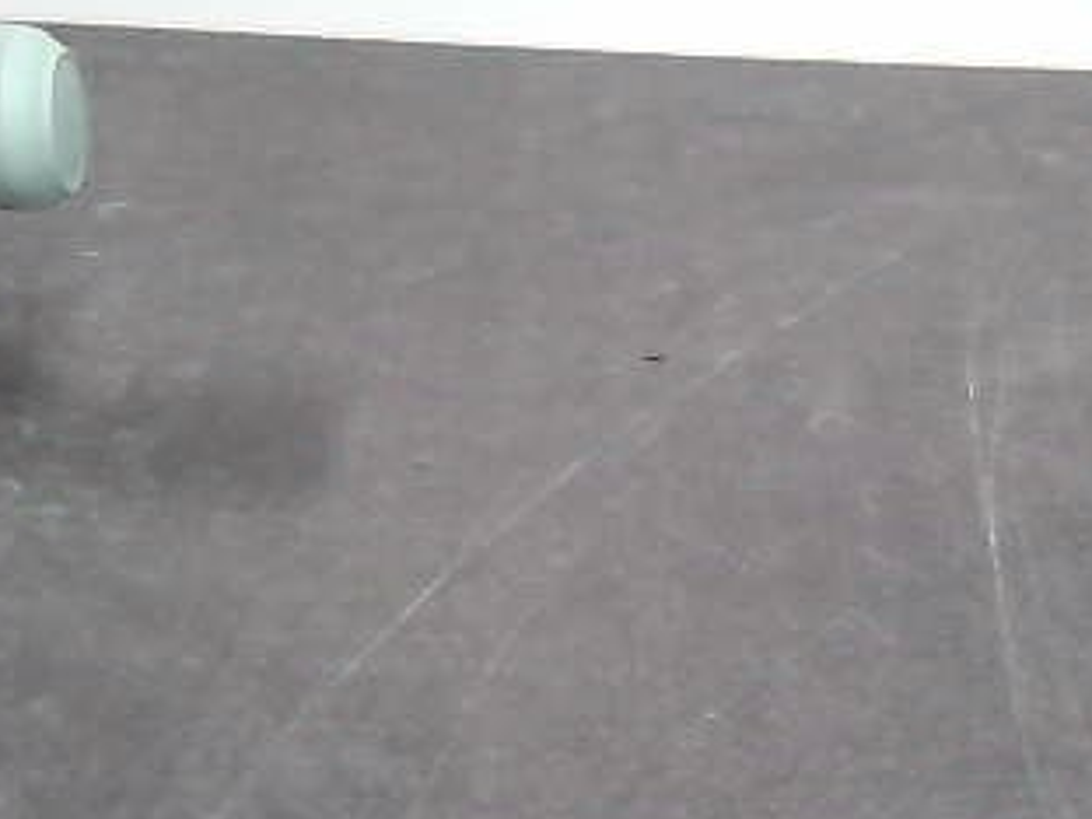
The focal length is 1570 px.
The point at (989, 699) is 0 millimeters above the table.
